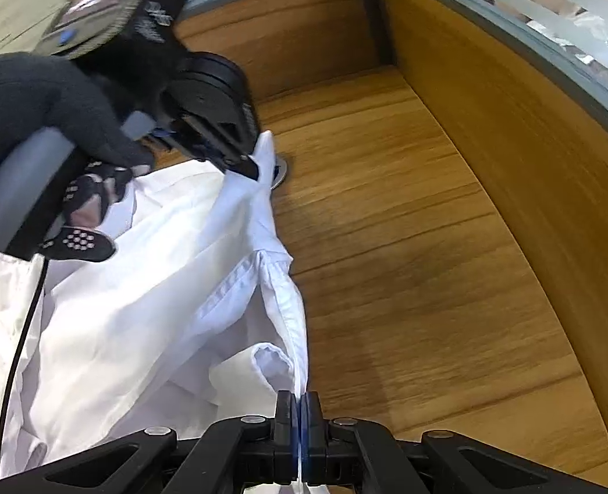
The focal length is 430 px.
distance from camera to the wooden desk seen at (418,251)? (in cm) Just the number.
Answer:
27.7
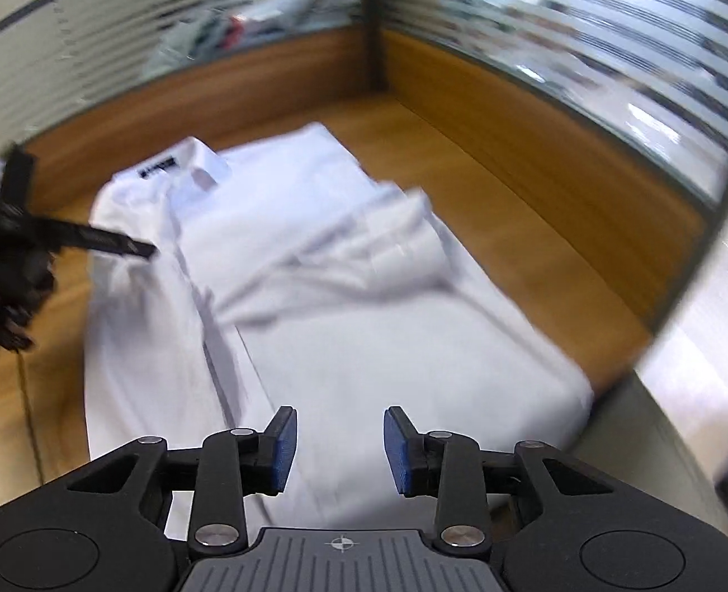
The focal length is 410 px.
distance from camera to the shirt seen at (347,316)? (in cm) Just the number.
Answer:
34.3
